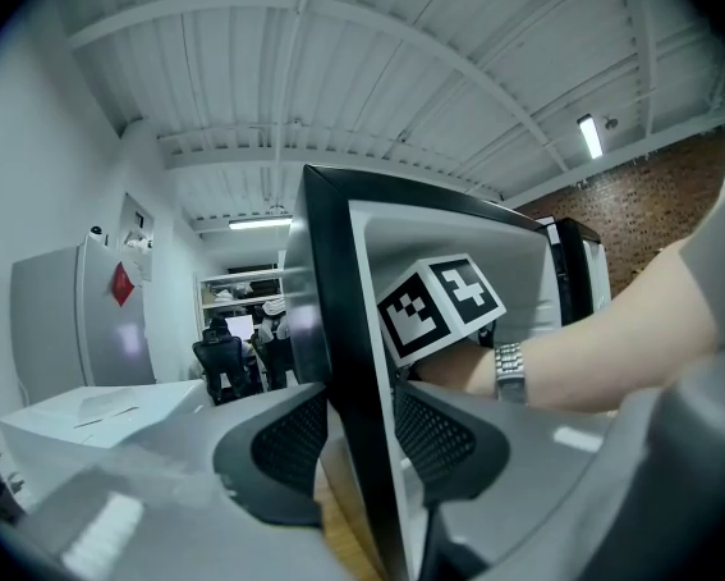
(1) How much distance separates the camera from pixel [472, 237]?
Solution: Approximately 6.5 in.
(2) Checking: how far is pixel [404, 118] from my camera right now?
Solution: Approximately 62.4 in.
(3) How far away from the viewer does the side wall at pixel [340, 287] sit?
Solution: Approximately 4.0 in.
